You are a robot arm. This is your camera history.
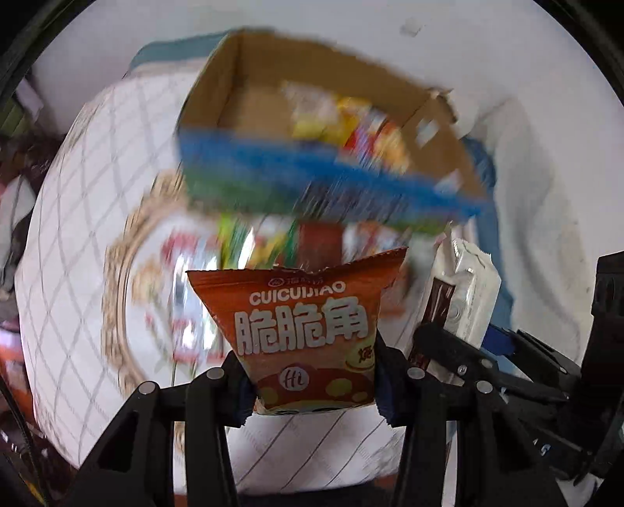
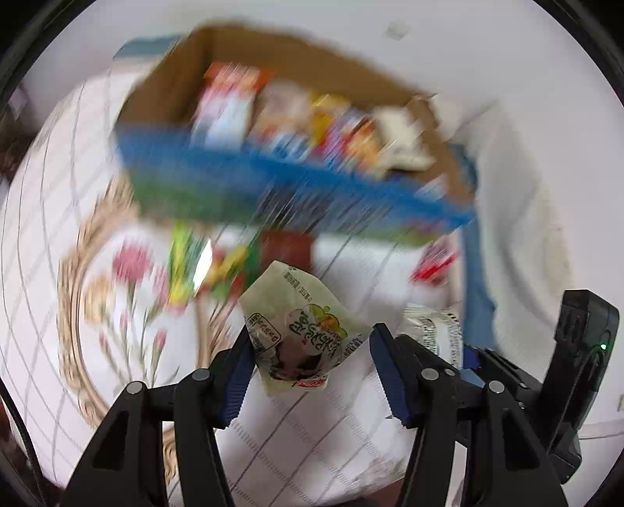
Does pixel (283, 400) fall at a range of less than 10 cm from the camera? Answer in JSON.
{"estimate": false}
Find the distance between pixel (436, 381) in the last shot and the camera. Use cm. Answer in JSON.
{"estimate_cm": 6.6}
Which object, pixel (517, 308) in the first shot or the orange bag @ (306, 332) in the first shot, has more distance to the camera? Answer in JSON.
{"estimate": "pixel (517, 308) in the first shot"}
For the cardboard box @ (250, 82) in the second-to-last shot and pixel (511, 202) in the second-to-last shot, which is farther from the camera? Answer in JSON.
{"estimate": "pixel (511, 202) in the second-to-last shot"}
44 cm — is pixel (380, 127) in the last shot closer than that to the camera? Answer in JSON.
{"estimate": true}
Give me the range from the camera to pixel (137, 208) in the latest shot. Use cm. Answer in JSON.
{"estimate_cm": 18.6}
